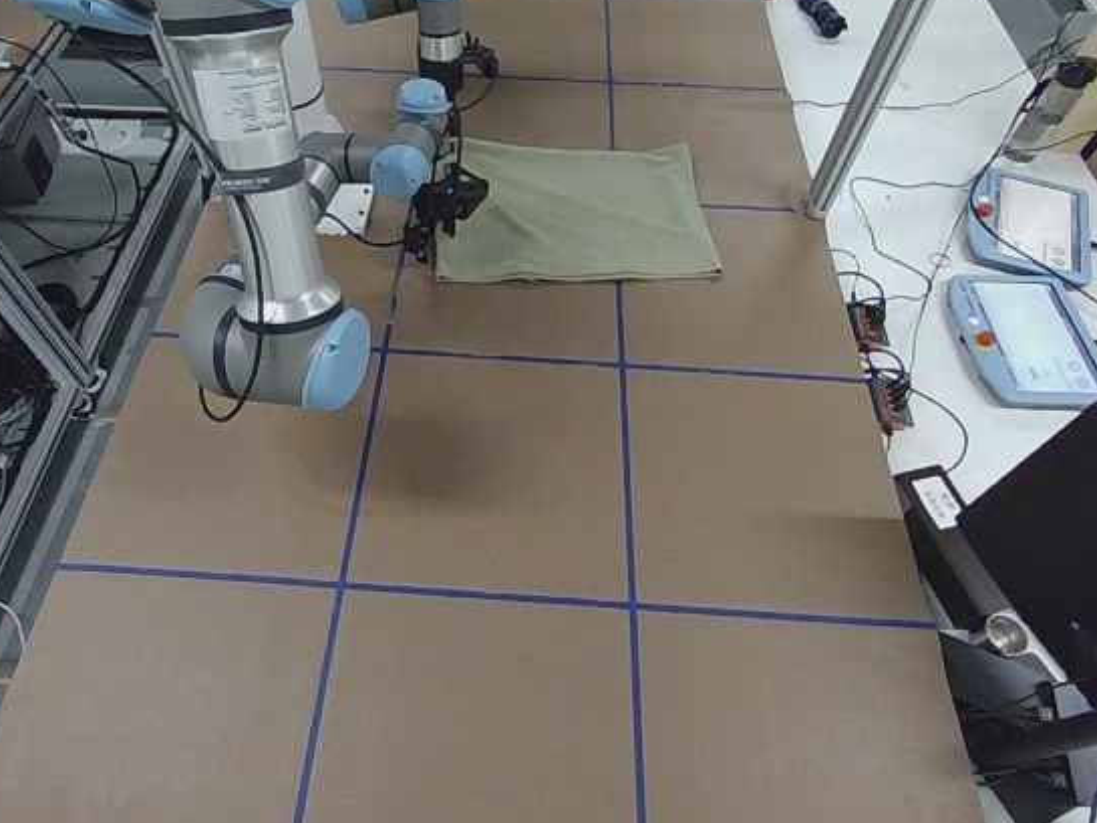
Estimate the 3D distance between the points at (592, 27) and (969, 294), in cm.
104.3
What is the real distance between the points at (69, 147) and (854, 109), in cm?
255.0
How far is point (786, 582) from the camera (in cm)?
102.5
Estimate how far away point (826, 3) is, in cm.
202.5
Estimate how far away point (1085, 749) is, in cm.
95.2
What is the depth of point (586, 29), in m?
1.814
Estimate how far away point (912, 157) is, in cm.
170.6
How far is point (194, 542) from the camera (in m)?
1.055
